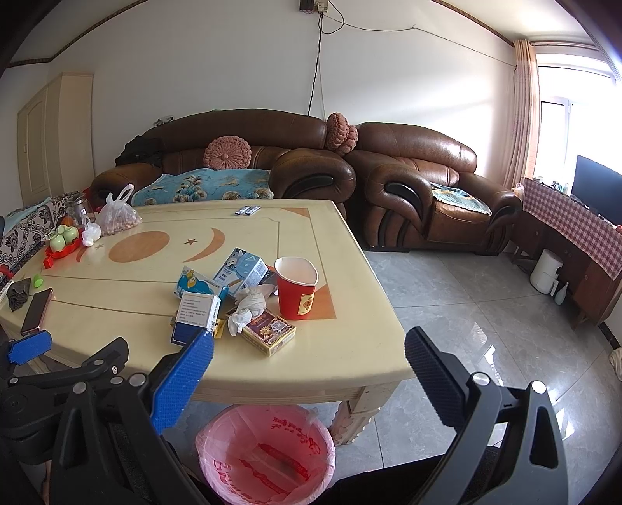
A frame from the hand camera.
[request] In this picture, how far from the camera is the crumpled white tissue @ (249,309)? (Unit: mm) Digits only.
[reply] 339
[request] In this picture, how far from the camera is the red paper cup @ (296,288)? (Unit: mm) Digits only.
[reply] 340
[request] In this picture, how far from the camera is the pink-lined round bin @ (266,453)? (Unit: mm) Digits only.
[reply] 514
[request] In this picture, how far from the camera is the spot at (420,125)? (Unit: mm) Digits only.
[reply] 1858
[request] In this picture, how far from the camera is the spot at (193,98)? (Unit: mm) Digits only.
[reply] 1602
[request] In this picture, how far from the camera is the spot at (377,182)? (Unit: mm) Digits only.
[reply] 1309
